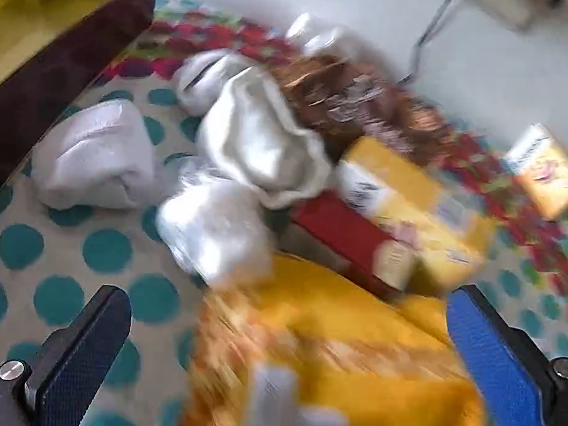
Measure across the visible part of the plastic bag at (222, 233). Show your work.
Physical size ≈ 4.6 cm
Endpoints: (169, 198), (271, 265)
Size in the image = √((271 - 169)² + (265 - 198)²) = 122 px
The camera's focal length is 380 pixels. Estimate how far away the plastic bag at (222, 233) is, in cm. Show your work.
Distance from the camera = focal length × physical size / size in the image = 380 × 4.6 / 122 = 14.3 cm
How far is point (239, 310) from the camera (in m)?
0.133
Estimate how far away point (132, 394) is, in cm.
12.2
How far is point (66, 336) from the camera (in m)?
0.075
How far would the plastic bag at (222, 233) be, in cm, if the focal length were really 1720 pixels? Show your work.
Distance from the camera = focal length × physical size / size in the image = 1720 × 4.6 / 122 = 64.9 cm
